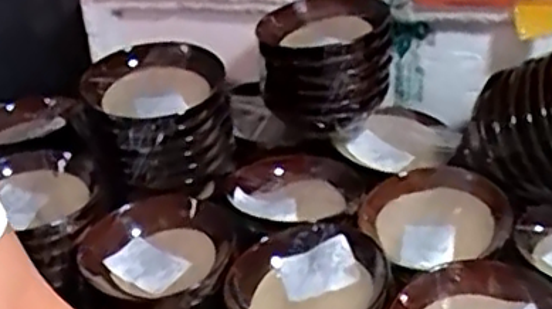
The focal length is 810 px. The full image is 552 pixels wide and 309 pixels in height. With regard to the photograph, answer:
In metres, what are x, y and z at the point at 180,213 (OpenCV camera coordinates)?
(-0.094, 0.059, 0.806)

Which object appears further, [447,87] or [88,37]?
[88,37]

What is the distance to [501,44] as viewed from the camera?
0.883 metres

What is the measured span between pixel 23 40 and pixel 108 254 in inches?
21.20

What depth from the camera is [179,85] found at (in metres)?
0.834

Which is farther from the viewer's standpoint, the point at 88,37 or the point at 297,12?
the point at 88,37

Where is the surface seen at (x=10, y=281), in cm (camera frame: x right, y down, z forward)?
(-12.2, 5.8, 37.5)

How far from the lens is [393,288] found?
719 millimetres

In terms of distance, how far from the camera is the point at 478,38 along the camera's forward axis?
0.895 m

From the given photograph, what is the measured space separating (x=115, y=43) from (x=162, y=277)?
0.425 metres

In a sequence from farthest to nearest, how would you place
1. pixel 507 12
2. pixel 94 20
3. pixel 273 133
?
pixel 94 20
pixel 273 133
pixel 507 12

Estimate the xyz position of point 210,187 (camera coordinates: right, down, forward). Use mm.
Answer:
(-70, 36, 875)

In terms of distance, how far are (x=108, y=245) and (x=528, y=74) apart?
0.439 meters

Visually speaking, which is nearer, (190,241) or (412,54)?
(190,241)

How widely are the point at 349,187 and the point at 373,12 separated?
0.200 meters

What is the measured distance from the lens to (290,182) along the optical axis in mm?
851

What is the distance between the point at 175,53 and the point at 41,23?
0.416 meters

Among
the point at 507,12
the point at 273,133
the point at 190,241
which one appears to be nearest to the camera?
the point at 190,241

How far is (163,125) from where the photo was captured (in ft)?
2.444

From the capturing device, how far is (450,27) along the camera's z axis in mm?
895

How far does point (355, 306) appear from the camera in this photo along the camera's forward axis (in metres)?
0.707

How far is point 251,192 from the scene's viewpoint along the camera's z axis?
2.769 ft

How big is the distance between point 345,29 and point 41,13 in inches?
19.49
